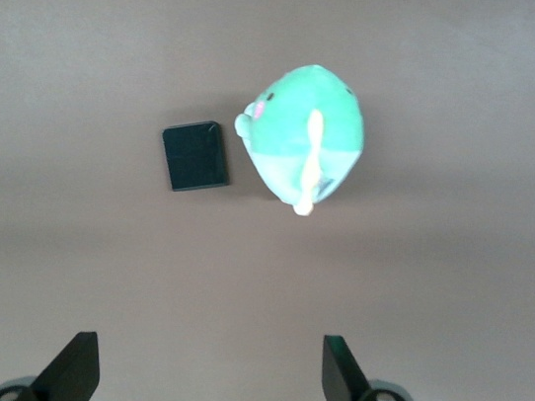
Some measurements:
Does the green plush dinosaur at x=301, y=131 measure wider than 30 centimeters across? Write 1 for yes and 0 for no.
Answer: 0
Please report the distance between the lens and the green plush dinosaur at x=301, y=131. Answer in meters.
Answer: around 0.316 meters
